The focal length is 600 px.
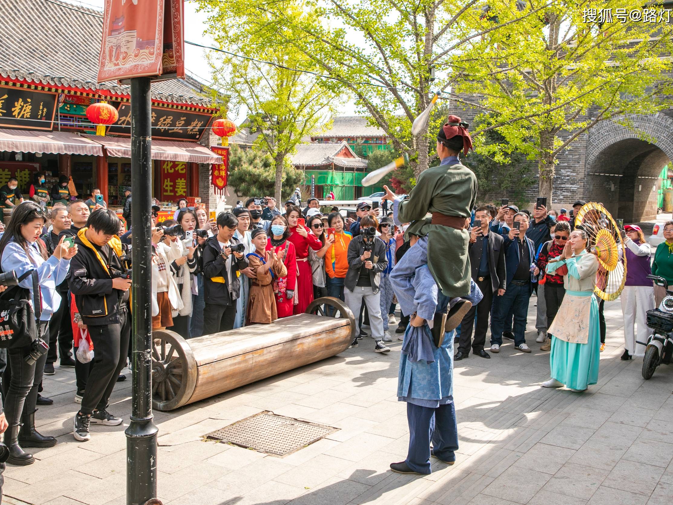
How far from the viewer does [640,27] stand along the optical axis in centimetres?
1709

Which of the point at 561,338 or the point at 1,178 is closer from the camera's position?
the point at 561,338

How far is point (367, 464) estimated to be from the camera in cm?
453

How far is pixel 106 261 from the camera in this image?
199 inches

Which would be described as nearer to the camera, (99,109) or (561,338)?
(561,338)

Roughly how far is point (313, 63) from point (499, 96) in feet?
14.7

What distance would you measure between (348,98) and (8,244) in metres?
11.4

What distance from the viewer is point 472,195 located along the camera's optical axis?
14.7 ft

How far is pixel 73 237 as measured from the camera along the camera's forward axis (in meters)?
5.52

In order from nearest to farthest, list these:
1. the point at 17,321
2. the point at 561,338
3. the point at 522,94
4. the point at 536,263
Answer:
the point at 17,321
the point at 561,338
the point at 536,263
the point at 522,94

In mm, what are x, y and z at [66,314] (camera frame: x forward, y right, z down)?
(6727, -2990, 685)

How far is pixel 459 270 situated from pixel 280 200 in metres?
19.6

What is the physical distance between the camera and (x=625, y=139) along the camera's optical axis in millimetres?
25204

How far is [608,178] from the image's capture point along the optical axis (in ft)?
91.8

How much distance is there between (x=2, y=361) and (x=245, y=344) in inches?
83.2

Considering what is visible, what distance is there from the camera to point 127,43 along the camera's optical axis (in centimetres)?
349

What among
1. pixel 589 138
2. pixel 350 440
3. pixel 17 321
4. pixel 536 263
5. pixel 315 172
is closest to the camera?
pixel 17 321

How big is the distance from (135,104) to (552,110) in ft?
45.3

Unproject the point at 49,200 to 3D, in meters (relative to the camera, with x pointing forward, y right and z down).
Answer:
(16.09, -7.61, -1.37)

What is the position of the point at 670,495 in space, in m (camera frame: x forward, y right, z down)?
(4.05, 2.26, 1.64)

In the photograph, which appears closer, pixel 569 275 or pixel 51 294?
pixel 51 294

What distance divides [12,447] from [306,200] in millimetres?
35519

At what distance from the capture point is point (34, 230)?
4.75 metres
